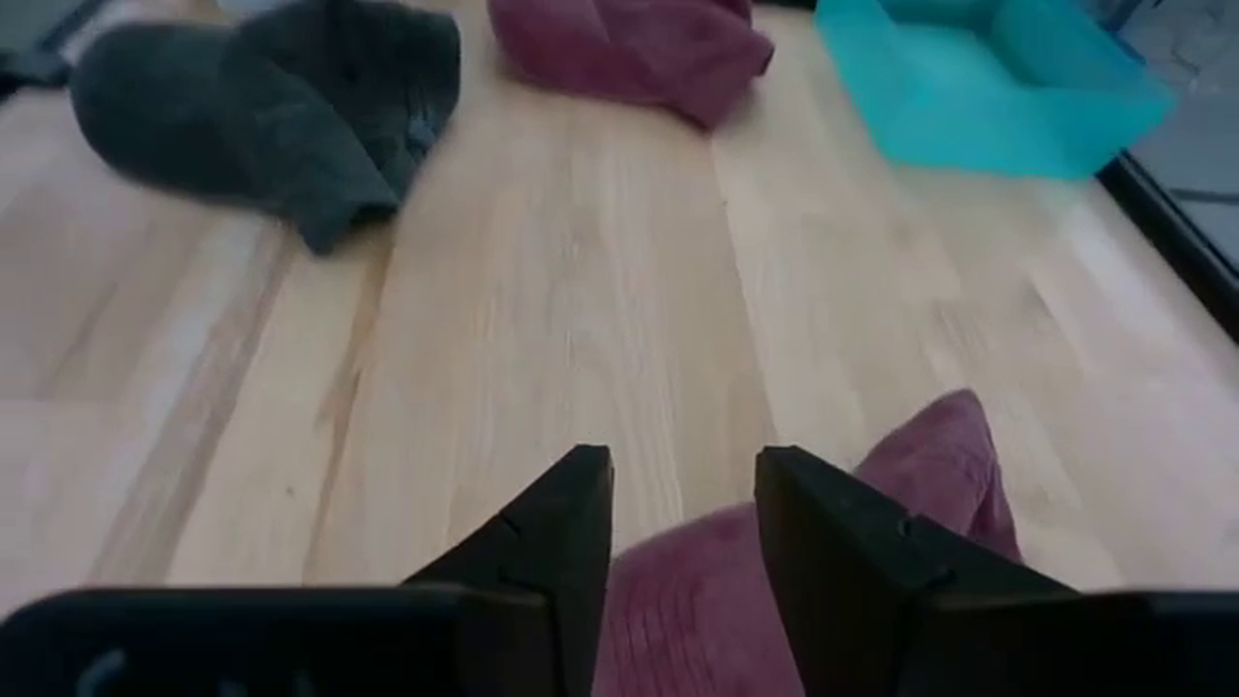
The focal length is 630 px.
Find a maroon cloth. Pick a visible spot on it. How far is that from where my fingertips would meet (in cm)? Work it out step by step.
Where the fingertips would meet: at (686, 461), depth ≈ 10.9 cm
Maroon cloth: at (672, 55), depth ≈ 42.9 cm
Ahead = object depth − fingertip depth = 42.9 − 10.9 = 32.0 cm
Right of the fingertips ≈ 2.2 cm
Down from the fingertips ≈ -22.2 cm
Total distance = √(ahead² + right² + down²) = √(32.0² + 2.2² + (-22.2)²) = 39.0 cm
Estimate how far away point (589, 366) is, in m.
0.298
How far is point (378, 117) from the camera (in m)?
0.370
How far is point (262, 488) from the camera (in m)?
0.242
